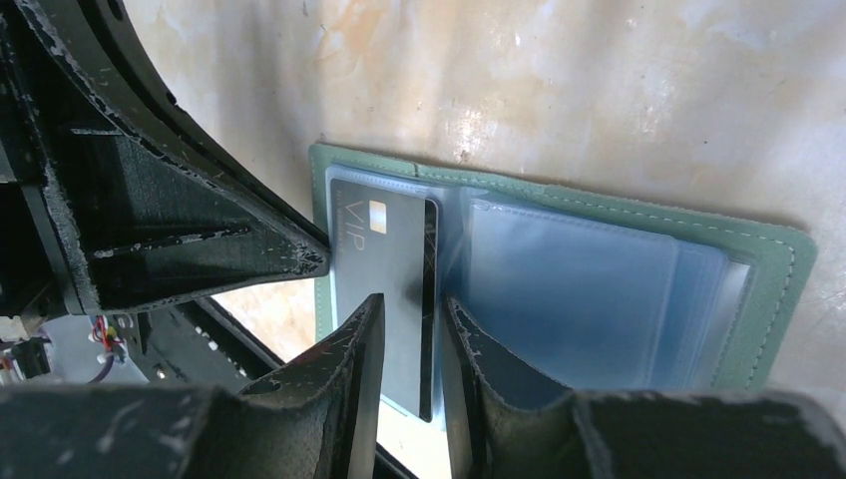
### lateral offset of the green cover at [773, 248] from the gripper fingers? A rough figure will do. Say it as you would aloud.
Right by eighty-two millimetres.

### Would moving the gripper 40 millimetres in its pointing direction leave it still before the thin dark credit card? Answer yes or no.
No.

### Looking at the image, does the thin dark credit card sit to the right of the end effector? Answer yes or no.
No.

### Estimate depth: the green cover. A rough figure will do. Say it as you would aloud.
Ninety-five millimetres.

